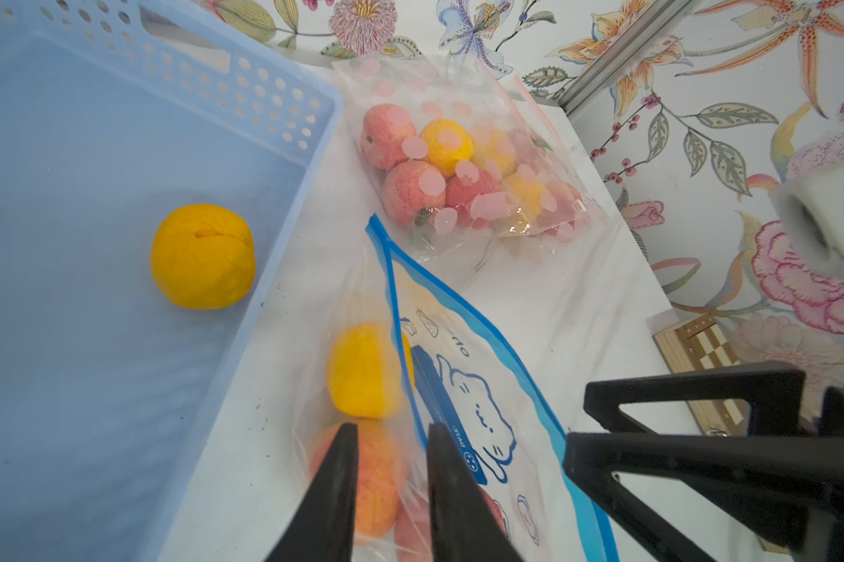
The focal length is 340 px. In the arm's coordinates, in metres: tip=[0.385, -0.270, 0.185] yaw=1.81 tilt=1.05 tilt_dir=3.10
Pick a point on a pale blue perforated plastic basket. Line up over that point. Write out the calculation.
Pale blue perforated plastic basket: pixel (78, 130)
Spot straight below the gripper: (287, 452)
Offset right in the picture ~ -0.186 m
Offset up in the picture ~ 0.201 m
Picture right, in the arm's axes = (cos(yaw), sin(yaw)) = (cos(1.81), sin(1.81)) = (-0.237, 0.972)
Picture up, in the arm's axes = (-sin(yaw), cos(yaw)) = (-0.972, -0.237)
Move = offset right * picture right + offset up * picture up = -0.186 * (-0.237, 0.972) + 0.201 * (-0.972, -0.237) = (-0.151, -0.228) m
Target = tip + move = (0.385, -0.270) + (-0.151, -0.228) = (0.234, -0.498) m
Length of the move = sqrt((-0.151)**2 + (-0.228)**2) = 0.273 m
Lined up already (within 0.02 m)? 0.273 >= 0.02, so no
